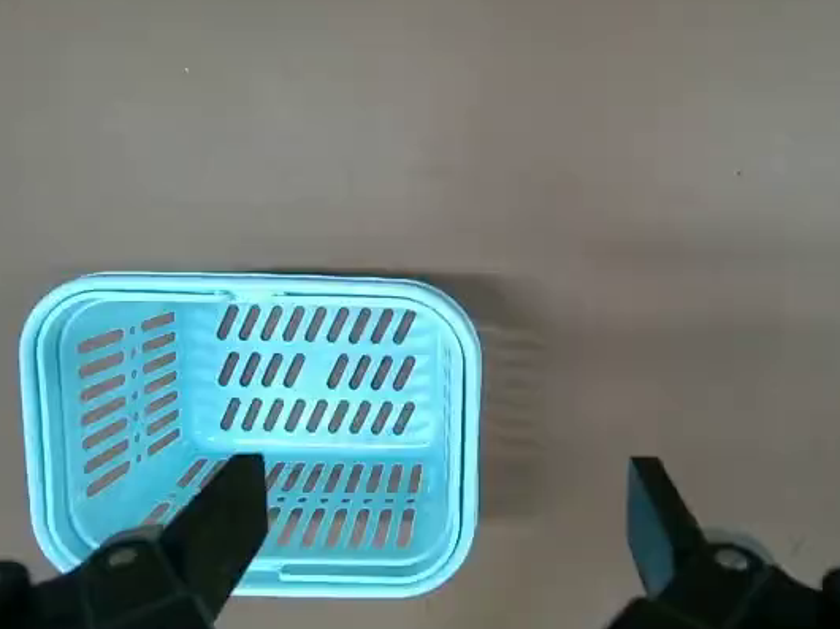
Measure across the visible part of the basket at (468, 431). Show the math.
Real size ≈ 32.3 cm
Edges: (24, 431), (479, 439)
Size in pixels = √((479 - 24)² + (439 - 431)²) = 455 px
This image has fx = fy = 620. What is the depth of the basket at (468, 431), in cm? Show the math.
Distance = focal length · real size / size in pixels = 620 · 32.3 / 455 = 44.0 cm
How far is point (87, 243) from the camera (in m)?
0.59
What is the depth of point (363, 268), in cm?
59.9
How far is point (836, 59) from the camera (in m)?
0.58
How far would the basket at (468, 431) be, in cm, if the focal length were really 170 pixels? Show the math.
Distance = focal length · real size / size in pixels = 170 · 32.3 / 455 = 12.1 cm
